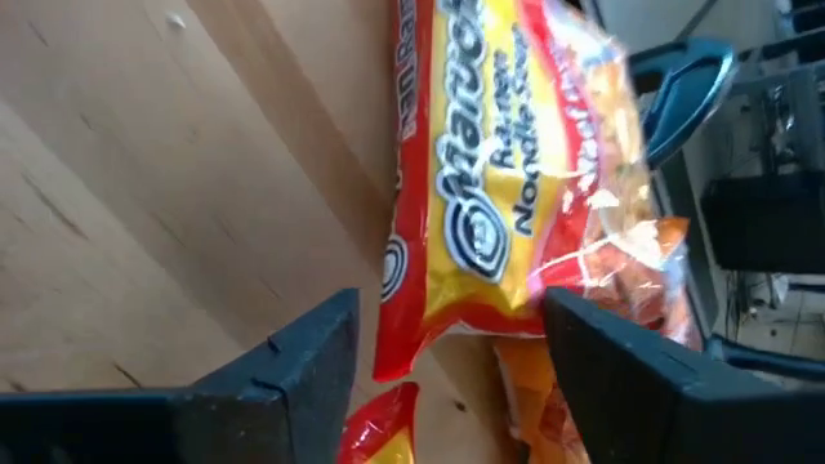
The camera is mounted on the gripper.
Along the approach axis, how far is the red-and-yellow noodle packet at (517, 205) ahead of the jaws?
=> 1.1 cm.
Test item: indicate whether the red-and-yellow noodle packet at (517, 205) is located left or right of the gripper.
=> Right.
